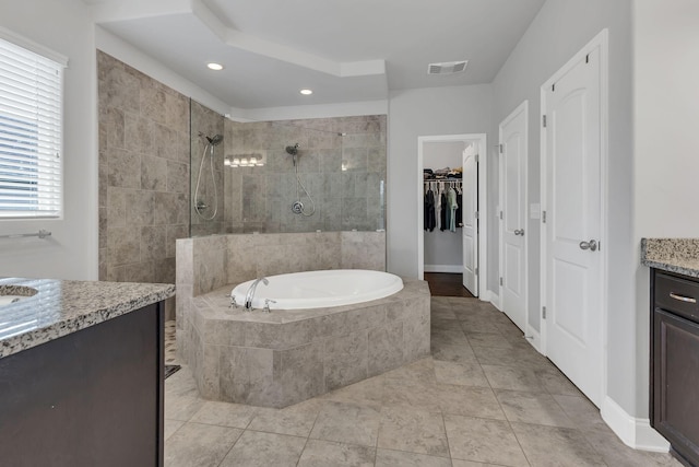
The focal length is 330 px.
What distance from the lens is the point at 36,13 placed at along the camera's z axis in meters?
2.04

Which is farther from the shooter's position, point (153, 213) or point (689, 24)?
point (153, 213)

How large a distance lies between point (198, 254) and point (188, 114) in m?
1.77

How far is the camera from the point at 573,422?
1688 millimetres

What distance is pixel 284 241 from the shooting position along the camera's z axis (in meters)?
3.21

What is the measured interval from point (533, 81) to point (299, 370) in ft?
9.21

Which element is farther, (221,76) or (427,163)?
(427,163)

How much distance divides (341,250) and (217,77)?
87.9 inches

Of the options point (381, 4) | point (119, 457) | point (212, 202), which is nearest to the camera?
point (119, 457)

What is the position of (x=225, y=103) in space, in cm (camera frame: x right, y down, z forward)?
(-159, -166, 416)

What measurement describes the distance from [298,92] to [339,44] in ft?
3.12

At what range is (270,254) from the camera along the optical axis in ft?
10.2

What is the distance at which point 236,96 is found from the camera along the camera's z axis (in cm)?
396

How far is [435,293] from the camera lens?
177 inches

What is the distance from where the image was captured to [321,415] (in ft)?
5.78

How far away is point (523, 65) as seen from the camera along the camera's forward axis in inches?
113

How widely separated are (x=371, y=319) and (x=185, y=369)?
139 cm

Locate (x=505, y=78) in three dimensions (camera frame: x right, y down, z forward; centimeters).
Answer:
(161, -160, 336)

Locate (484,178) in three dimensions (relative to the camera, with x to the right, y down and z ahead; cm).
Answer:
(162, -66, 391)

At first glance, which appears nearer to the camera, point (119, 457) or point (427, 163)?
point (119, 457)

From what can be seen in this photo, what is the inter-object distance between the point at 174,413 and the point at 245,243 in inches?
59.5

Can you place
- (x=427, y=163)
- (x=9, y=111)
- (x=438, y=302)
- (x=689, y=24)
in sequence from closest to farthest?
(x=689, y=24) → (x=9, y=111) → (x=438, y=302) → (x=427, y=163)

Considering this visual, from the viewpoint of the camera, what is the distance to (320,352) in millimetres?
1955
